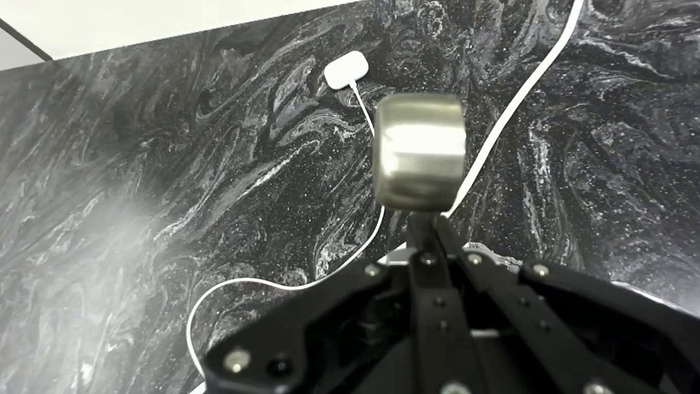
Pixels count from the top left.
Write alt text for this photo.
A black robot gripper holds a shiny metal object above a dark, swirl-patterned surface with pale cables.
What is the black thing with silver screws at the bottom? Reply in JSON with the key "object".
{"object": "robot gripper"}
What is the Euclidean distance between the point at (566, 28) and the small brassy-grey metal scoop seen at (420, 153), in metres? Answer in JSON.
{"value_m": 0.444}
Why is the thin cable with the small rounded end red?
It's white, not red.
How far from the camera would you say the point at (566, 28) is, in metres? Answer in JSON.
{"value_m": 0.466}
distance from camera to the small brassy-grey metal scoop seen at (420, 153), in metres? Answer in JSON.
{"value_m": 0.130}
